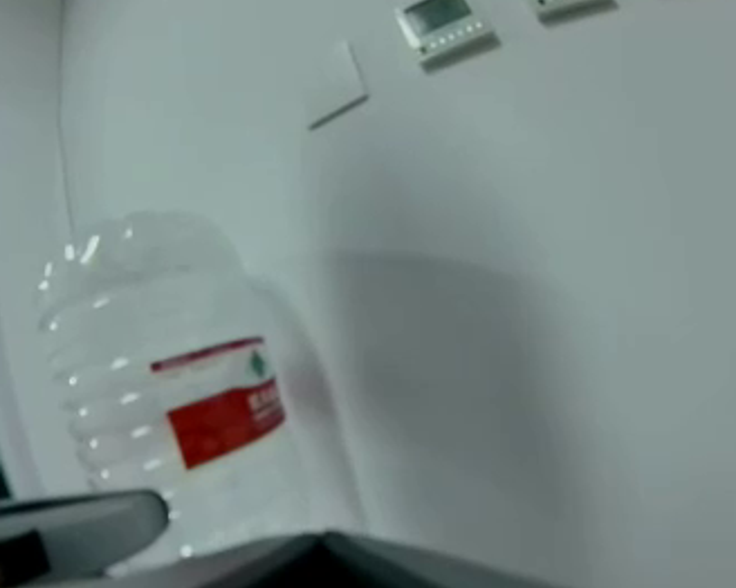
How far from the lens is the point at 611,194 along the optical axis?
28.5cm

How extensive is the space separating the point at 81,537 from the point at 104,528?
1.1 cm

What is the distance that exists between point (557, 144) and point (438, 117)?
4.75 inches

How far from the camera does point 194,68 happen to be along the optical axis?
0.528 metres

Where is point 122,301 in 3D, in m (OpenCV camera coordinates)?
(-0.210, -0.002, 0.249)

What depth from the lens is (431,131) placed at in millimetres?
359

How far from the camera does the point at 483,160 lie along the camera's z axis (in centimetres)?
33.7

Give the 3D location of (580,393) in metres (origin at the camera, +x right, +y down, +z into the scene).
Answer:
(0.205, 0.086, 0.294)

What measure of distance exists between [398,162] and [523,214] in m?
0.142

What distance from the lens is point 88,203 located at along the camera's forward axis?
0.744m

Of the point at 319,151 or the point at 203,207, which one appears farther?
the point at 203,207

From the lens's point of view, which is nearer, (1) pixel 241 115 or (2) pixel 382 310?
(2) pixel 382 310

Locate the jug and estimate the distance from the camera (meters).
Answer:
(164,391), 0.237 meters

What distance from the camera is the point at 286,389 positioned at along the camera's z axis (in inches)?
17.79

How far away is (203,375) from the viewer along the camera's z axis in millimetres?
263

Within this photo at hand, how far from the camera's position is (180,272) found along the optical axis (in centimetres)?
28.5

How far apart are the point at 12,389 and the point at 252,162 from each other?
3.171 feet

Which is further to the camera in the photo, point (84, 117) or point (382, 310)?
point (84, 117)
